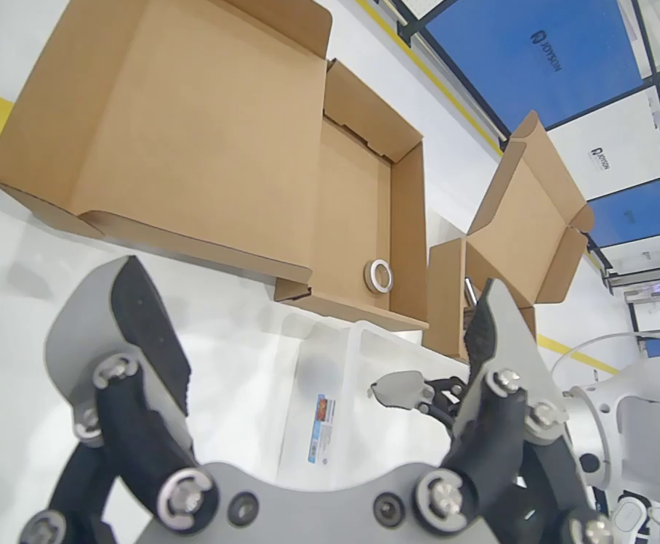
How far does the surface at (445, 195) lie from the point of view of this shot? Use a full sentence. Looking through the camera, the surface at (445, 195) is about 214.3 cm away.
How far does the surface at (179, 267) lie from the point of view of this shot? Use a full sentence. Looking through the camera, the surface at (179, 267) is about 32.7 cm away.
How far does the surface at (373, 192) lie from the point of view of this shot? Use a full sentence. Looking through the camera, the surface at (373, 192) is about 56.7 cm away.
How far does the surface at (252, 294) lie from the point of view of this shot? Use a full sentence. Looking through the camera, the surface at (252, 294) is about 37.6 cm away.
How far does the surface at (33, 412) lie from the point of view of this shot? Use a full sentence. Looking through the camera, the surface at (33, 412) is about 23.3 cm away.
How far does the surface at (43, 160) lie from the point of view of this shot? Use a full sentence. Looking through the camera, the surface at (43, 160) is about 22.1 cm away.
